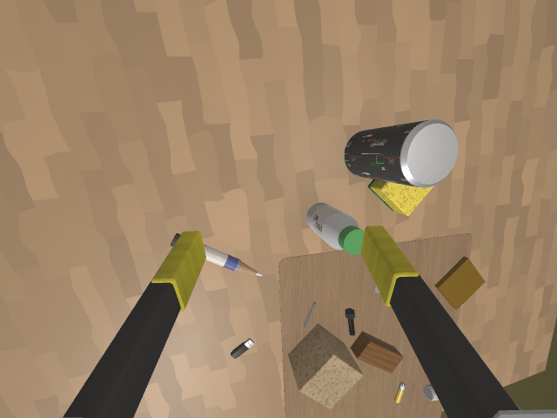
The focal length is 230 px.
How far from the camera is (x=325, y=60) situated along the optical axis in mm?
297

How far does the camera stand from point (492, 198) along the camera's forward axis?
1.351 feet

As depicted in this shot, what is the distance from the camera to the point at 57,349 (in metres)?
0.31

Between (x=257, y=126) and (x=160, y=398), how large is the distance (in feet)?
1.46

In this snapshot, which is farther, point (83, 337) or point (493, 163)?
point (493, 163)

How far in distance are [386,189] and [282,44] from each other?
9.13 inches

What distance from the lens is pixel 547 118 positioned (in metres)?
0.40

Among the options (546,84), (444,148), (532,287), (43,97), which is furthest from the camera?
(532,287)

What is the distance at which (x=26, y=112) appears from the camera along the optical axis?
24.6 centimetres

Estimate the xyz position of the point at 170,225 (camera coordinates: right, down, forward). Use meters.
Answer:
(-0.145, 0.023, 0.305)

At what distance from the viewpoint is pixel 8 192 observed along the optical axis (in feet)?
0.85

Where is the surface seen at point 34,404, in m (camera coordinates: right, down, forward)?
(-0.345, 0.276, 0.324)

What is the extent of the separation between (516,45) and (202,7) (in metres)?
0.46

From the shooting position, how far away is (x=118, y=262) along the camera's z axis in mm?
303

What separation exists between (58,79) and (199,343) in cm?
38.2

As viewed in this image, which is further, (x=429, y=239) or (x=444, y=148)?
(x=429, y=239)

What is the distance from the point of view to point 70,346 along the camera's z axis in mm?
315

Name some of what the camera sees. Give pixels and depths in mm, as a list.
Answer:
- bottle (335, 228): 265 mm
- block (376, 352): 406 mm
- box (324, 367): 333 mm
- bolt (351, 321): 393 mm
- can (404, 153): 219 mm
- USB stick (242, 348): 366 mm
